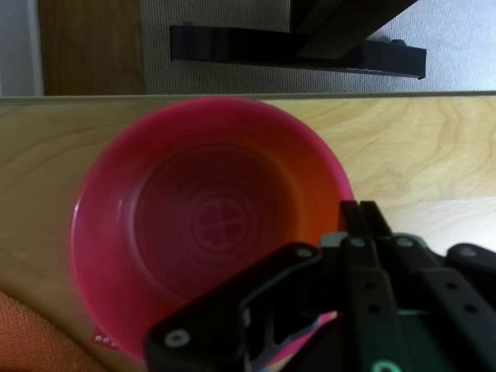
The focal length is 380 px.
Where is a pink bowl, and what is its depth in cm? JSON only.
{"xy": [222, 222], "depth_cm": 19.1}
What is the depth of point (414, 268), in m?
0.108
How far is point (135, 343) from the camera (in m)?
0.153
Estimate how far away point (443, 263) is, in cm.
11.5
